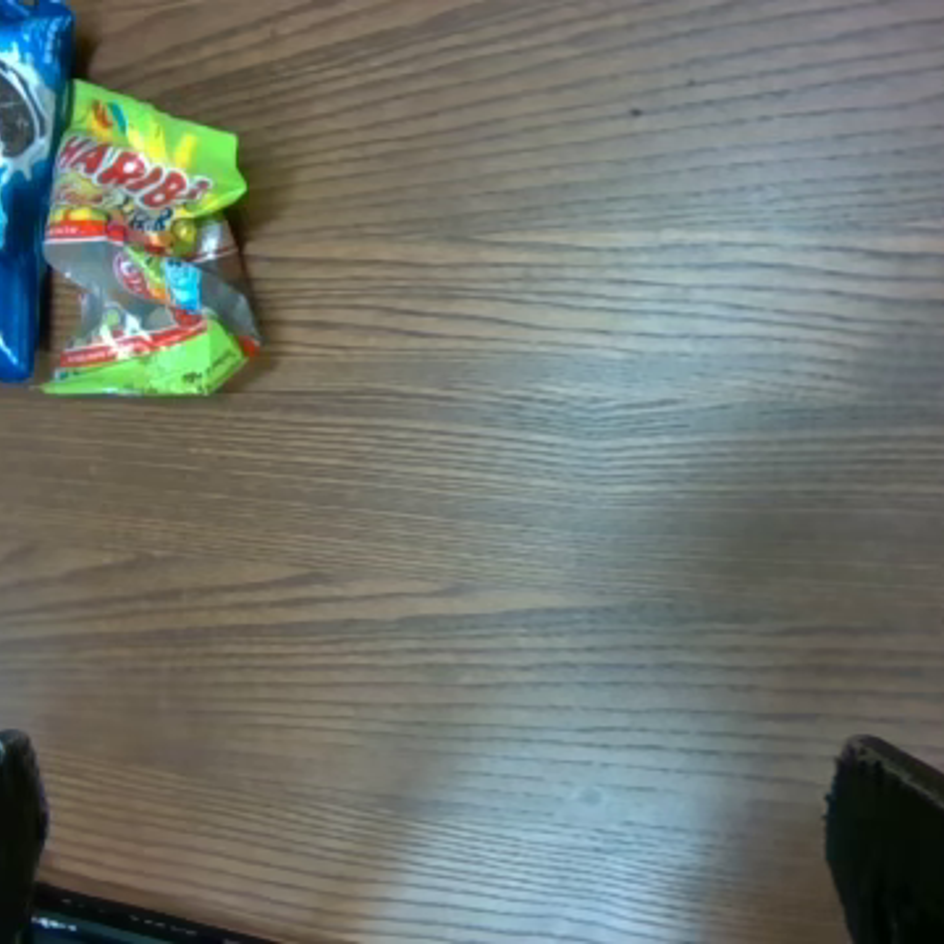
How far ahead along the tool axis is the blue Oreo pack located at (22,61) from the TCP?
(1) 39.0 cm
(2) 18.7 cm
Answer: (1) 39.0 cm
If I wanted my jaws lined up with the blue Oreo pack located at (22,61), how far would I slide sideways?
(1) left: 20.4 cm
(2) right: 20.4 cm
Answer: (1) left: 20.4 cm
